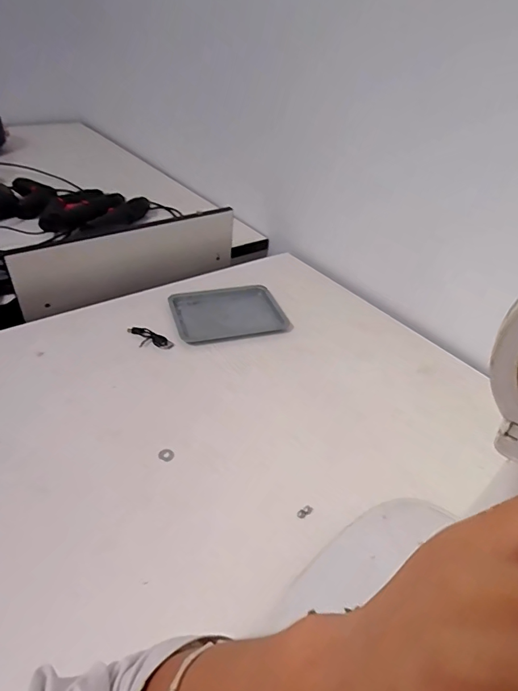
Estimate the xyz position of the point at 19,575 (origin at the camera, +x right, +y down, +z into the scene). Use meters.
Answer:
(-0.209, 0.200, 0.377)

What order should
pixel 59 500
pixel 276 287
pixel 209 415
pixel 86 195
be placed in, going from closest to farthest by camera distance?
pixel 59 500 → pixel 209 415 → pixel 276 287 → pixel 86 195

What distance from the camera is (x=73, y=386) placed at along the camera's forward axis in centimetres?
54.8

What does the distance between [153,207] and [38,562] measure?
76.4cm

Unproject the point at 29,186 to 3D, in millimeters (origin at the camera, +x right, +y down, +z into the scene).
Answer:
(-486, -336, 916)

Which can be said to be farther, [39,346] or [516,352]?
[39,346]

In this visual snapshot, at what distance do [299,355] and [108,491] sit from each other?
0.30m

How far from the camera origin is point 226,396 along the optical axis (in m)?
0.56

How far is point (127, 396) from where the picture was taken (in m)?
0.54

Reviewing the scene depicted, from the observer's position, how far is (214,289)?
727mm

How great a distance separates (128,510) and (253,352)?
264mm

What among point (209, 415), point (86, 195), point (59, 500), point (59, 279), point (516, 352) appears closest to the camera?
point (516, 352)

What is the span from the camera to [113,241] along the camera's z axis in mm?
689

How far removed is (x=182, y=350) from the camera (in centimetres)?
60.6

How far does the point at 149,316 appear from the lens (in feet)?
2.12

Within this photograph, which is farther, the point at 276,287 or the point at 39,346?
the point at 276,287

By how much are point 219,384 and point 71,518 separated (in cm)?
22.8

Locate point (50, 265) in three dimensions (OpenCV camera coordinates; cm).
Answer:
(-30.8, -11.9, 64.1)

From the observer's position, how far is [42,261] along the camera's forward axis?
631mm

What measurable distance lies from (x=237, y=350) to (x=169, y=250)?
0.862 ft

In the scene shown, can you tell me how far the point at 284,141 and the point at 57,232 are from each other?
584mm

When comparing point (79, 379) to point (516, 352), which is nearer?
point (516, 352)

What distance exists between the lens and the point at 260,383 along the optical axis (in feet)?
1.88
